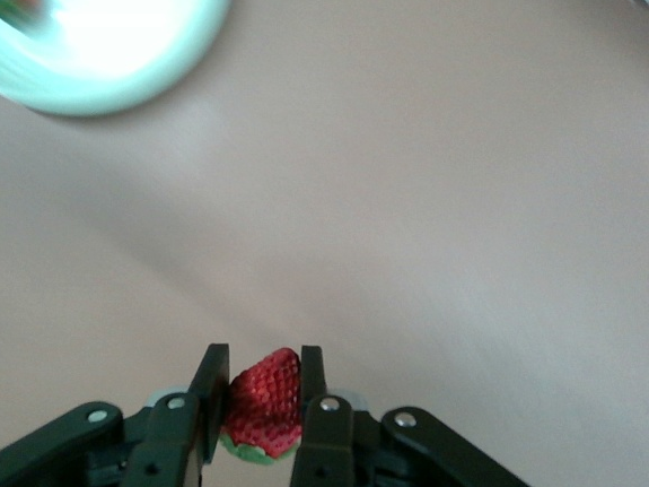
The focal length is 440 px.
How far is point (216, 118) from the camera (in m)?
0.293
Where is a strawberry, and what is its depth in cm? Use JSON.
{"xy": [262, 400], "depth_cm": 14.1}
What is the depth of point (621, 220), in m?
0.295
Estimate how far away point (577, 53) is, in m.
0.290
